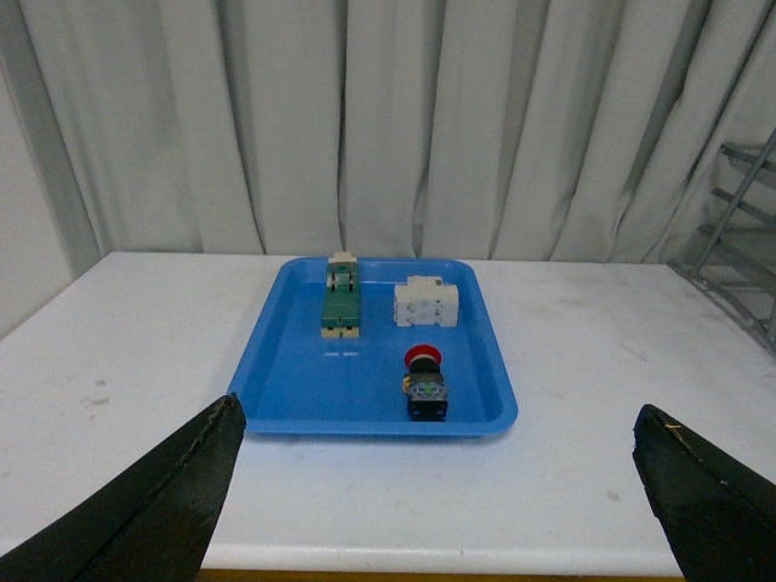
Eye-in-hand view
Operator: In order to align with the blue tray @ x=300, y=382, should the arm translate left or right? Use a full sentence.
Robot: To line up with the blue tray @ x=300, y=382, the gripper must shift left.
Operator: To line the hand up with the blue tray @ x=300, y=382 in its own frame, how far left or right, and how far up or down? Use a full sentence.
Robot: To center the blue tray @ x=300, y=382 on the tool axis, the gripper moves 9.8 cm left and 25.3 cm down.
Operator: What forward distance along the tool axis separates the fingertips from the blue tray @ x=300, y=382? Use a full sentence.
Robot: Along the gripper's pointing direction, the blue tray @ x=300, y=382 lies ahead of the fingertips by 30.9 cm.
